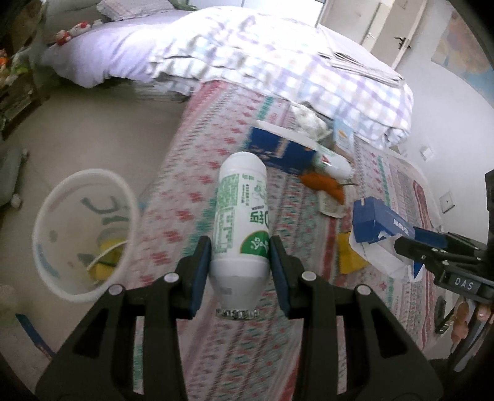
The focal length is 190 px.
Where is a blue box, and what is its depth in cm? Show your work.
Position in the image: (283, 149)
Endpoints: (249, 137), (312, 159)
Size in the image = sqrt((312 - 249)^2 + (159 - 137)^2) = 67 px
True size ≈ 9.0 cm
Depth = focal length * true size / size in the image = 190 * 9.0 / 67 = 25.5 cm
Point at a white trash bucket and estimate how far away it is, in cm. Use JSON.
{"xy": [91, 208], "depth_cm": 26.2}
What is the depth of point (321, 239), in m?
0.23
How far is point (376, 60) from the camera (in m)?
0.30
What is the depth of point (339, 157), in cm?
25.2
